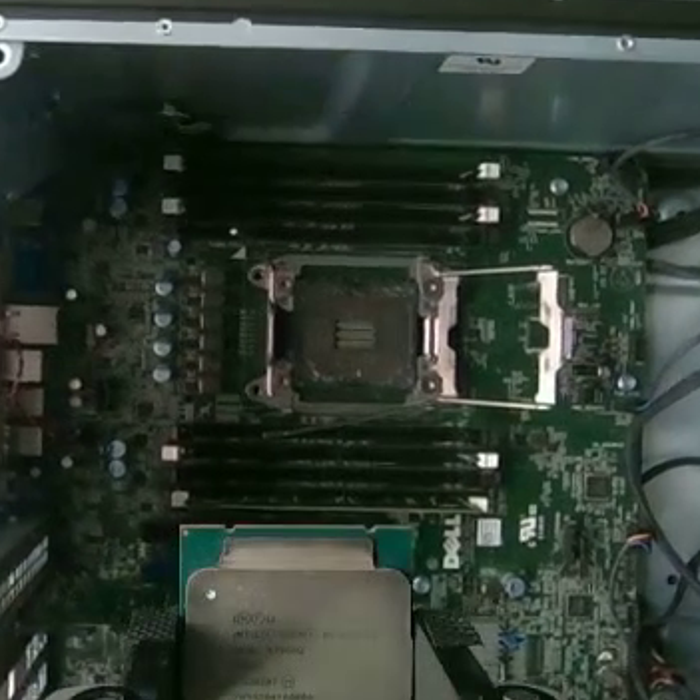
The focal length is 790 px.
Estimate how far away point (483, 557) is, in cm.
38.6
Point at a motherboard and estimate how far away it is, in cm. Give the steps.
Position in the image: (346, 340)
Endpoints: (10, 415), (624, 438)
Span in the image = √((624 − 10)² + (438 − 415)²) = 614 px
Real span ≈ 29.7 cm
Depth = focal length × real span ÷ span in the image = 790 × 29.7 ÷ 614 = 38.2 cm
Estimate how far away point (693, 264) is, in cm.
40.7
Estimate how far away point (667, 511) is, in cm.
40.1
